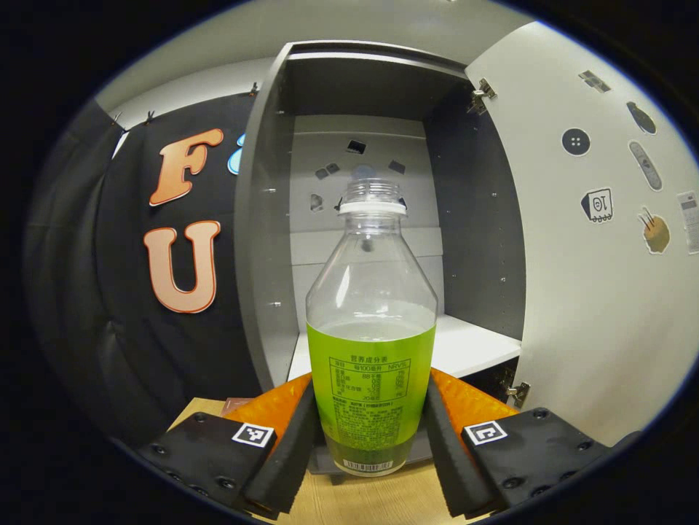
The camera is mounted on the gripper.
Q1. Is distance camera to the point at (181,187) smaller than 900 mm? Format: JSON
A1. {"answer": true}

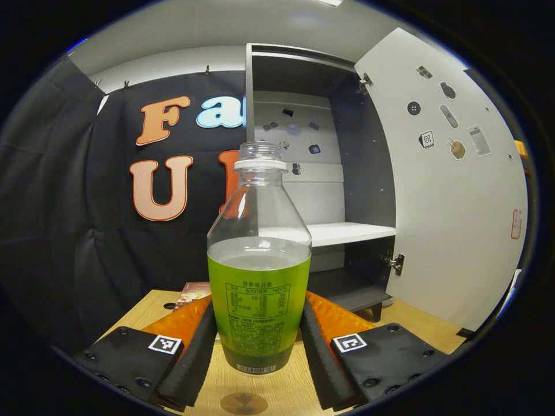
Q2. Is distance camera to the point at (321,170) smaller than 290 mm? Format: JSON
A2. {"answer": false}

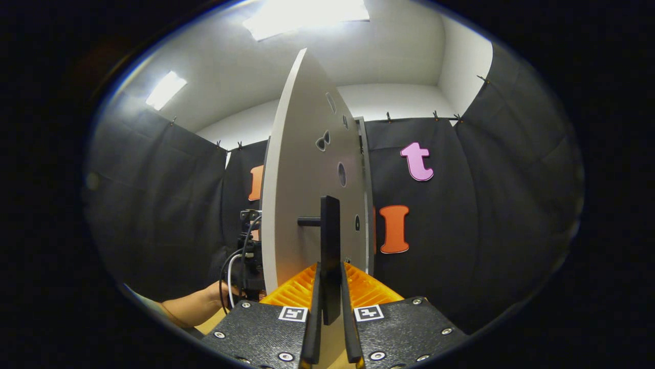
Q3. Is distance camera to the black door handle seen at (330,245) smaller than 200 mm? Format: JSON
A3. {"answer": true}

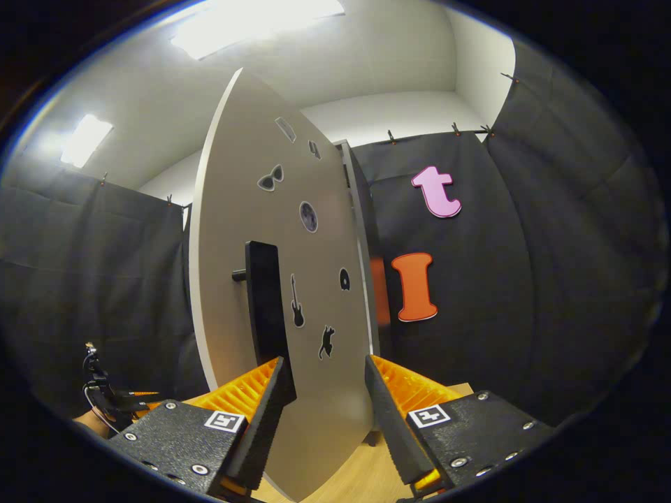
Q4. Is distance camera to the point at (150,338) smaller than 500 mm? Format: JSON
A4. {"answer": false}

